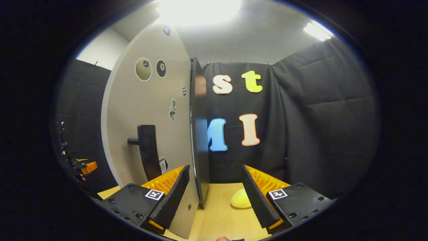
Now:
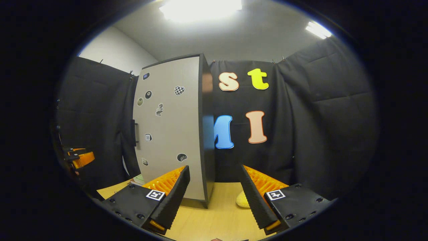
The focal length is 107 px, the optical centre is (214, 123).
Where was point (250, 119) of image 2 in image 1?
[243, 122]
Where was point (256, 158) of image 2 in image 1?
[250, 160]
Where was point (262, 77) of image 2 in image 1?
[256, 80]
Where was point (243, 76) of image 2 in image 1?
[237, 79]
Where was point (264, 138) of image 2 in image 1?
[258, 141]
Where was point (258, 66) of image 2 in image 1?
[253, 68]
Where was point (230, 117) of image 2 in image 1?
[223, 121]
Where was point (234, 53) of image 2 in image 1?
[229, 54]
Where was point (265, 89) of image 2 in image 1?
[259, 91]
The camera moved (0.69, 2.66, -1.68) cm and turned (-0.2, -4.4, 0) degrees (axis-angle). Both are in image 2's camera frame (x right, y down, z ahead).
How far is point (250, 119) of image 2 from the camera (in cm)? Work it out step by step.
In image 1: (243, 122)
Lens distortion: small
Without the rotation = (243, 122) rotated by (0.2, 4.4, 0) degrees = (252, 122)
Shift in y = 122 − 119 = 3 px, too small to triangulate
Estimated depth ≈ 91.5 cm
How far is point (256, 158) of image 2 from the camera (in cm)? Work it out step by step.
In image 1: (250, 160)
Lens distortion: too large to triangulate
Estimated depth ≈ 87.3 cm
